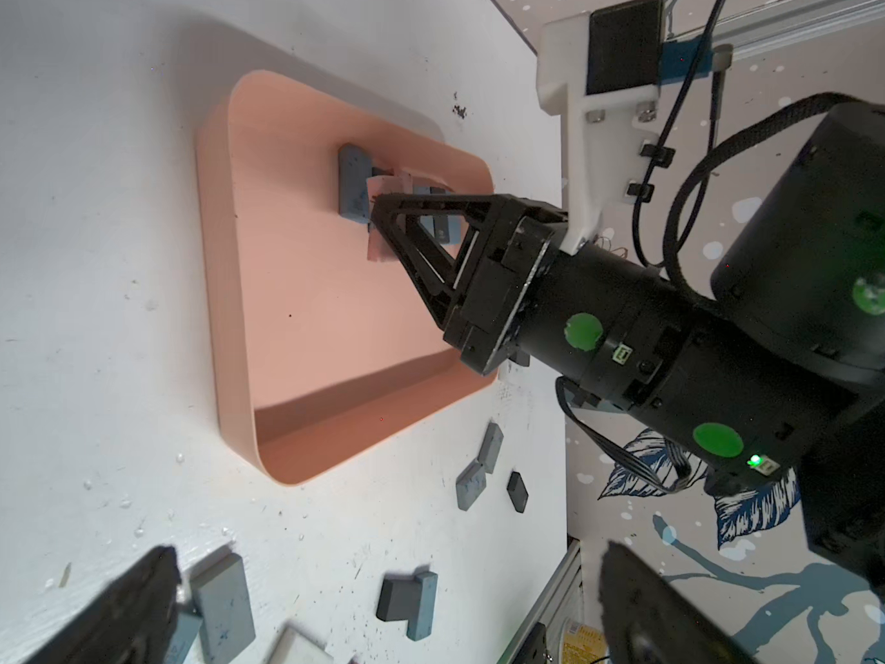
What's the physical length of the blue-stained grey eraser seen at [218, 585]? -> roughly 4.7 centimeters
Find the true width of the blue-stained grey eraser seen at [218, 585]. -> roughly 2.5 centimeters
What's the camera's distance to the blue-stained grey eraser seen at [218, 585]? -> roughly 21.5 centimeters
